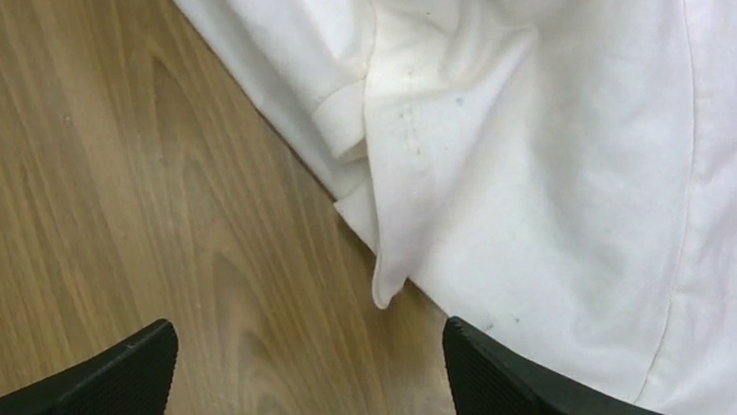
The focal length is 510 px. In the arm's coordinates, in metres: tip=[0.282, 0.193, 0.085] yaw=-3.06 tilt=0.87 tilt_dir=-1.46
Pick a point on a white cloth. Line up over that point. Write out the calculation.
White cloth: pixel (511, 115)
Spot straight below the gripper: (318, 308)
Gap right in the picture ≈ 0.076 m
Gap up in the picture ≈ 0.076 m
Picture right, in the arm's axes = (cos(yaw), sin(yaw)) = (cos(-3.06), sin(-3.06)) = (-0.997, -0.082)
Picture up, in the arm's axes = (-sin(yaw), cos(yaw)) = (0.082, -0.997)
Move = gap right × picture right + gap up × picture up = 0.076 × (-0.997, -0.082) + 0.076 × (0.082, -0.997) = (-0.070, -0.082) m
Target = tip + move = (0.282, 0.193) + (-0.070, -0.082) = (0.212, 0.111) m
Length of the move = √((-0.070)² + (-0.082)²) = 0.108 m
Lined up before the move (within 0.02 m)? 0.108 ≥ 0.02, so no
